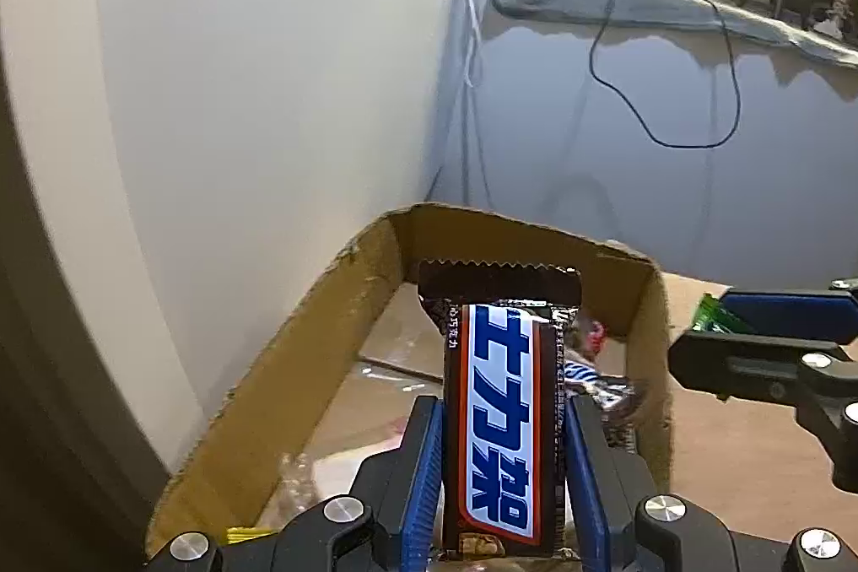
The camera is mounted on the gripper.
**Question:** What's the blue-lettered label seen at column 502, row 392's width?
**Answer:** The blue-lettered label seen at column 502, row 392 has a width of 1.7 cm.

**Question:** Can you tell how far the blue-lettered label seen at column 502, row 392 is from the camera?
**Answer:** Measured from the camera, the blue-lettered label seen at column 502, row 392 is 11.2 cm away.

